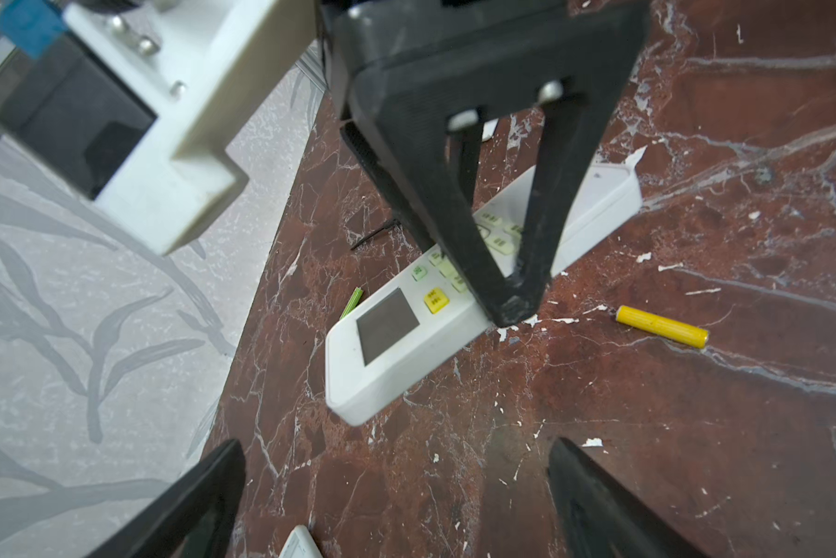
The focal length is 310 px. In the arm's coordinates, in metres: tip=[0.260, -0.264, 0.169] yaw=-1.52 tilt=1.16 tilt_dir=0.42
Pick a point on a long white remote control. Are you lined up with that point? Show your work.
Long white remote control: at (403, 332)
Spot straight below the gripper: (552, 472)
Offset right in the image ≈ 0.001 m
Offset up in the image ≈ 0.039 m
Image right, in the arm's axes = (cos(yaw), sin(yaw)) = (cos(-1.52), sin(-1.52)) = (0.051, -0.999)
Image up, in the arm's axes = (-sin(yaw), cos(yaw)) = (0.999, 0.051)
Move = offset right · image right + offset up · image up = 0.001 · (0.051, -0.999) + 0.039 · (0.999, 0.051) = (0.039, 0.001) m
Target = tip + move = (0.260, -0.264) + (0.039, 0.001) = (0.299, -0.263) m
Length of the move = √(0.039² + 0.001²) = 0.039 m
Lined up (within 0.02 m)? 0.039 ≥ 0.02, so no
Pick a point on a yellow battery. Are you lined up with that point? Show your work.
Yellow battery: at (679, 332)
Spot straight below the gripper: (552, 472)
Offset right in the image ≈ 0.088 m
Offset up in the image ≈ 0.062 m
Image right, in the arm's axes = (cos(yaw), sin(yaw)) = (cos(-1.52), sin(-1.52)) = (0.051, -0.999)
Image up, in the arm's axes = (-sin(yaw), cos(yaw)) = (0.999, 0.051)
Move = offset right · image right + offset up · image up = 0.088 · (0.051, -0.999) + 0.062 · (0.999, 0.051) = (0.066, -0.085) m
Target = tip + move = (0.260, -0.264) + (0.066, -0.085) = (0.326, -0.349) m
Length of the move = √(0.066² + (-0.085)²) = 0.108 m
Lined up (within 0.02 m)? 0.108 ≥ 0.02, so no
